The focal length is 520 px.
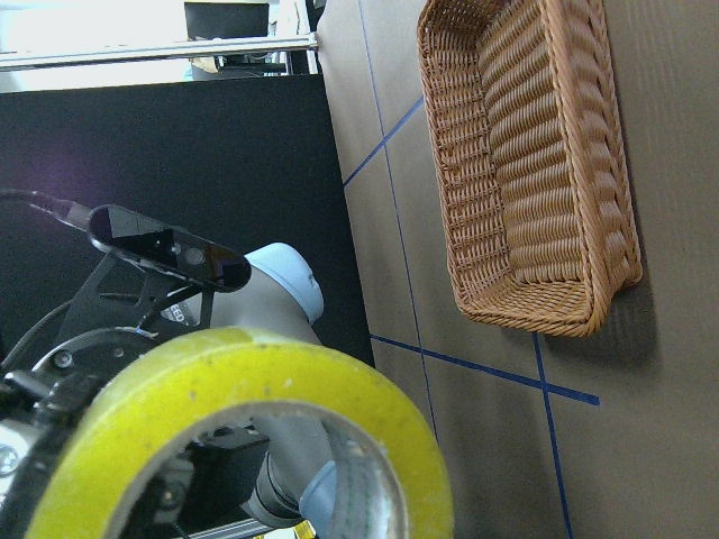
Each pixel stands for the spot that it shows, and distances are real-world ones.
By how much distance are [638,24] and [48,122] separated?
4.218 ft

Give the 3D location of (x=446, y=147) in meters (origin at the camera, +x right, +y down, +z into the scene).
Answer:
(0.097, -0.136, 0.587)

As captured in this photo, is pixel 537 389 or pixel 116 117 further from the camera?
pixel 116 117

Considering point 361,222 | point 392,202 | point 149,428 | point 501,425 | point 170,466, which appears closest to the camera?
point 149,428

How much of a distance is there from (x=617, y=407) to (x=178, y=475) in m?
0.410

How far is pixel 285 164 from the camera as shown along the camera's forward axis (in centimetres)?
135.0

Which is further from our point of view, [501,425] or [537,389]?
[501,425]

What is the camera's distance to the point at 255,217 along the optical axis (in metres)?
1.323

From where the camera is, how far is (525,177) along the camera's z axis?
526 mm

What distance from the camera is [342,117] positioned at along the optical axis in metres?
1.254

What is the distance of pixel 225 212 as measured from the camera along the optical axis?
1.307 meters

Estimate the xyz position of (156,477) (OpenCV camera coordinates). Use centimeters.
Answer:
(-6.7, 6.9, 17.0)

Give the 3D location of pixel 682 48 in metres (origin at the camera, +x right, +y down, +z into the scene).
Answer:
(0.212, -0.145, 0.341)

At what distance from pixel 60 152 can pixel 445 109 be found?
104.0cm

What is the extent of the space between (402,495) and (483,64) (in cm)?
50.5

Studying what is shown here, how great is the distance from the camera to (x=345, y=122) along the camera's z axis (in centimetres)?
122.6

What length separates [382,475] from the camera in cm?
18.5

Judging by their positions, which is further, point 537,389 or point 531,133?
point 537,389

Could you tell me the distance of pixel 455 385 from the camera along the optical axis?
834 mm

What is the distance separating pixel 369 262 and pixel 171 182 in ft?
1.736

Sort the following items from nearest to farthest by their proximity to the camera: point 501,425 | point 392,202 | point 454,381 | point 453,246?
point 453,246
point 501,425
point 454,381
point 392,202

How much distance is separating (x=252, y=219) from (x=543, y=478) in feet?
3.078

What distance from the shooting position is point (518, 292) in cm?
54.9
